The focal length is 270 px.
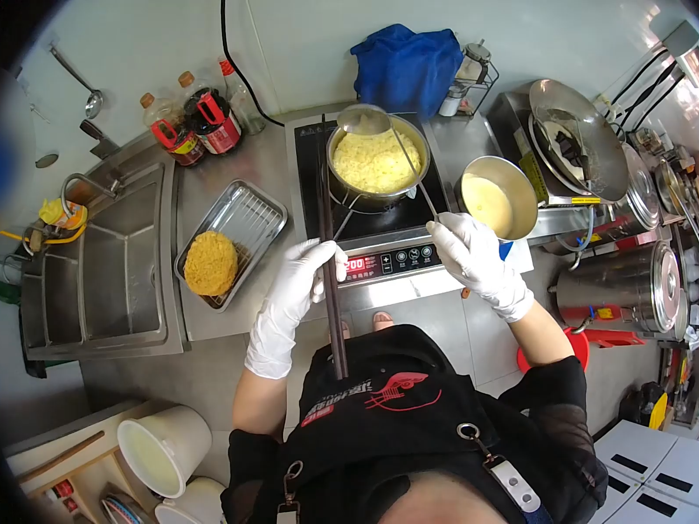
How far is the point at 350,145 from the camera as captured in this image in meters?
0.474

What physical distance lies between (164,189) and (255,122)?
0.335m

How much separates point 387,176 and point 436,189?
14.9cm

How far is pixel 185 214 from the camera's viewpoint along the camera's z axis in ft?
2.951

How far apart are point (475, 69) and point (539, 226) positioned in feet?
1.956

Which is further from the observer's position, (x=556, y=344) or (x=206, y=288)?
(x=206, y=288)

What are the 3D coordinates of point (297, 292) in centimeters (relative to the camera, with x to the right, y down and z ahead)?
(-5.9, 3.5, 30.3)

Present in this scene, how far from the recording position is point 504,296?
1.001 feet

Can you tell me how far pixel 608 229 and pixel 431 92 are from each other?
3.329ft

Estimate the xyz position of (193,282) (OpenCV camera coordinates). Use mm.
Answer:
(-369, 43, 555)

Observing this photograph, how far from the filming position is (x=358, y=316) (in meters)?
1.343

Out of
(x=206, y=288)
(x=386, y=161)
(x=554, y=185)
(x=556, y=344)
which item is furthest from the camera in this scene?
(x=554, y=185)

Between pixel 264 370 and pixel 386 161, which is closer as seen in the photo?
pixel 264 370

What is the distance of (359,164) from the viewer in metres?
0.479

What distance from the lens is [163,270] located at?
602mm

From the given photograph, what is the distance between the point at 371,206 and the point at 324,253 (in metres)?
0.220

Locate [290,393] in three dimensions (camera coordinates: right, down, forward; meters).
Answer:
(-0.146, 0.311, 0.579)

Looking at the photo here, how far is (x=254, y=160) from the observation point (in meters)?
0.783

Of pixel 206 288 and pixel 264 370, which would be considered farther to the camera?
pixel 206 288

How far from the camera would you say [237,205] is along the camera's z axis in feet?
2.129

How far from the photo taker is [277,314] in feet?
0.987

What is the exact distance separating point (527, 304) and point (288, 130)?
1.982 ft

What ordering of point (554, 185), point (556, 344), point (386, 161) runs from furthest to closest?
point (554, 185) > point (386, 161) > point (556, 344)
